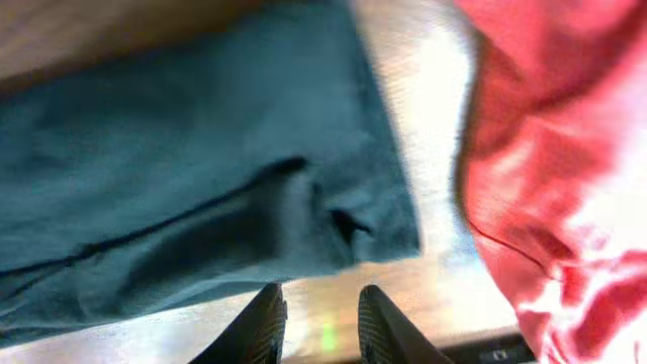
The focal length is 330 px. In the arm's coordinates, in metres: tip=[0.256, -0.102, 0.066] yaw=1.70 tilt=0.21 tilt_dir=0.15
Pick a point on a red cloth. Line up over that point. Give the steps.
Red cloth: at (556, 182)
Going straight down, the gripper lands at: (320, 165)
Error right in the picture ≈ 0.088 m
Error up in the picture ≈ 0.012 m (measured in the arm's xy plane; from this camera angle, the point appears below the landing spot)
Picture right, in the arm's axes = (cos(yaw), sin(yaw)) = (cos(1.70), sin(1.70)) = (-0.129, 0.992)
Picture up, in the arm's axes = (-sin(yaw), cos(yaw)) = (-0.992, -0.129)
Move = error right × picture right + error up × picture up = 0.088 × (-0.129, 0.992) + 0.012 × (-0.992, -0.129) = (-0.023, 0.086) m
New position = tip + move = (0.256, -0.102) + (-0.023, 0.086) = (0.233, -0.016) m
Length of the move = √((-0.023)² + 0.086²) = 0.089 m
Lined up to begin with (within 0.02 m)? 0.089 ≥ 0.02, so no
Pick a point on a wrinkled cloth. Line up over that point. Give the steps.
Wrinkled cloth: at (203, 182)
Going straight down, the gripper lands at: (320, 165)
Error right in the picture ≈ -0.056 m
Error up in the picture ≈ -0.009 m
Picture right, in the arm's axes = (cos(yaw), sin(yaw)) = (cos(1.70), sin(1.70)) = (-0.129, 0.992)
Picture up, in the arm's axes = (-sin(yaw), cos(yaw)) = (-0.992, -0.129)
Move = error right × picture right + error up × picture up = -0.056 × (-0.129, 0.992) + (-0.009) × (-0.992, -0.129) = (0.016, -0.054) m
New position = tip + move = (0.256, -0.102) + (0.016, -0.054) = (0.272, -0.156) m
Length of the move = √(0.016² + (-0.054)²) = 0.056 m
Lined up to begin with (within 0.02 m)? 0.056 ≥ 0.02, so no
